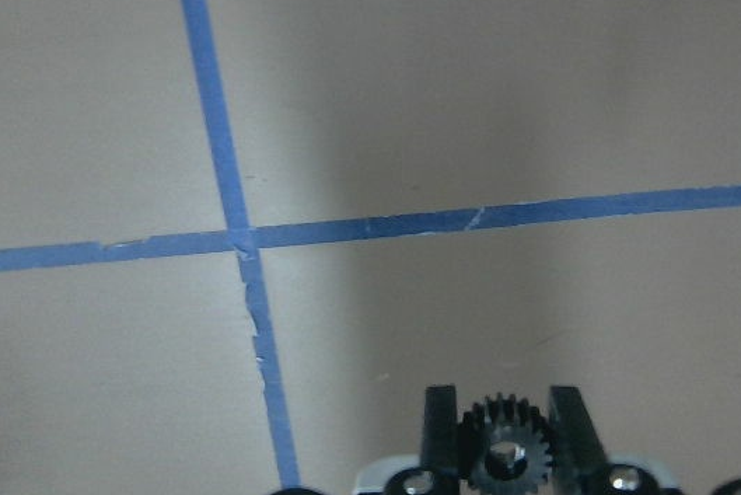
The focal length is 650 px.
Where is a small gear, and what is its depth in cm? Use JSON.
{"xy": [504, 431], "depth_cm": 13.5}
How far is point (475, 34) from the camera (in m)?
0.277
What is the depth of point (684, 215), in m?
0.302
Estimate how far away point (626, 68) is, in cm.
28.4
